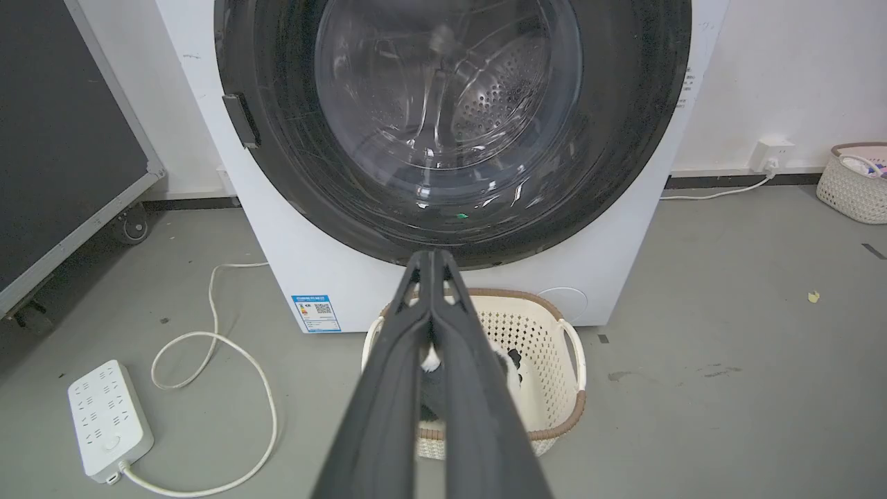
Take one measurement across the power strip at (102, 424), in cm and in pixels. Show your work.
True size ≈ 11.2 cm
Endpoints: (76, 435), (142, 409)
Size in pixels = √((142 − 76)² + (435 − 409)²) = 71 px
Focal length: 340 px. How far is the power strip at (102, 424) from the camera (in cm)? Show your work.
Depth = focal length × true size / size in pixels = 340 × 11.2 / 71 = 53.6 cm
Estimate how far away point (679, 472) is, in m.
0.48
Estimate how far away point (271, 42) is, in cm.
35.0
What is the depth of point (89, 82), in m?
0.84
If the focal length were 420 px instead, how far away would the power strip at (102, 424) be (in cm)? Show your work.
Depth = focal length × true size / size in pixels = 420 × 11.2 / 71 = 66.3 cm
